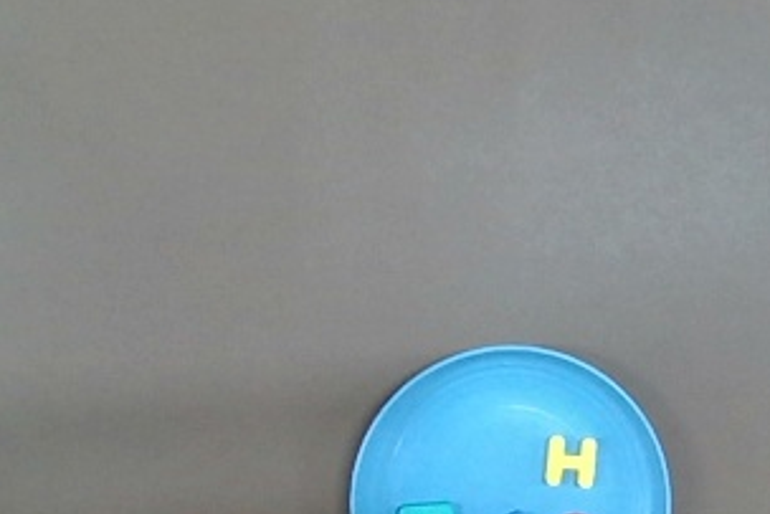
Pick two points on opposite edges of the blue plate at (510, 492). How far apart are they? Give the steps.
Real size ≈ 19.7 cm
Edge pixels: (350, 502), (669, 502)
Size in pixels = 669 − 350 = 319 px
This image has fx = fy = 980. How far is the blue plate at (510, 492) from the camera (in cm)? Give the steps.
Distance = focal length × real size / size in pixels = 980 × 19.7 / 319 = 60.5 cm
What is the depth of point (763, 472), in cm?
62.6
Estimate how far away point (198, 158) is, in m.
0.606
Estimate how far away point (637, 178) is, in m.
0.608
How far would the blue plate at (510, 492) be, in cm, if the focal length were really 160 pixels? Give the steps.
Distance = focal length × real size / size in pixels = 160 × 19.7 / 319 = 9.9 cm
